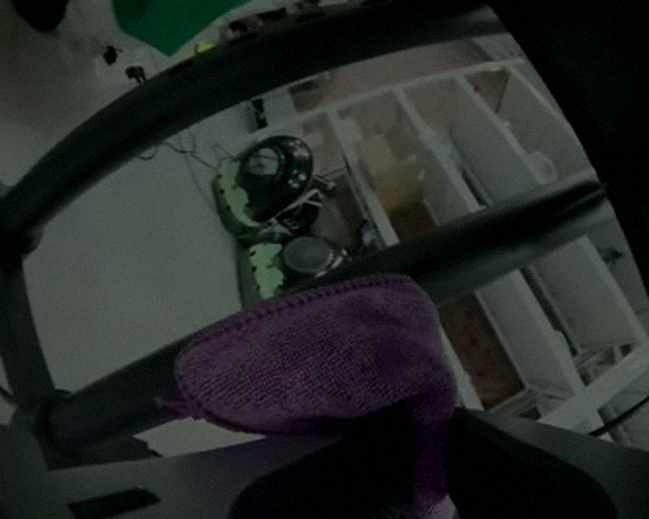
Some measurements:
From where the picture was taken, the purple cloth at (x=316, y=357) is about 9.4 cm away.
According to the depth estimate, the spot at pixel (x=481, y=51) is 248.0 cm from the camera.
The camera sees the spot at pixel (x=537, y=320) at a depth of 93.7 cm.
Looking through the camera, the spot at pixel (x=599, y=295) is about 95.8 cm away.
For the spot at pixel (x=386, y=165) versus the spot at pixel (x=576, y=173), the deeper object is the spot at pixel (x=386, y=165).
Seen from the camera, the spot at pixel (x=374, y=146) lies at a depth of 132.7 cm.
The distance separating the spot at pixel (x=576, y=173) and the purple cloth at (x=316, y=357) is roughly 21.9 cm.
